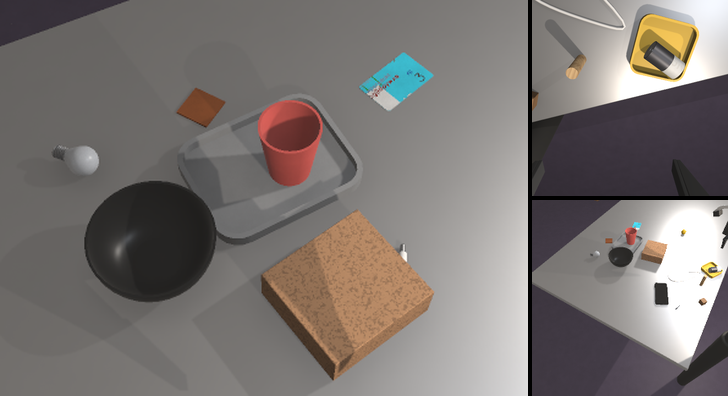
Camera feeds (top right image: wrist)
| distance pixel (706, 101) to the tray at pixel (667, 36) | 114.9 centimetres. |
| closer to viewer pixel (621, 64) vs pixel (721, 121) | Pixel (621, 64). |
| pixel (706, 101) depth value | 137.5 centimetres. |
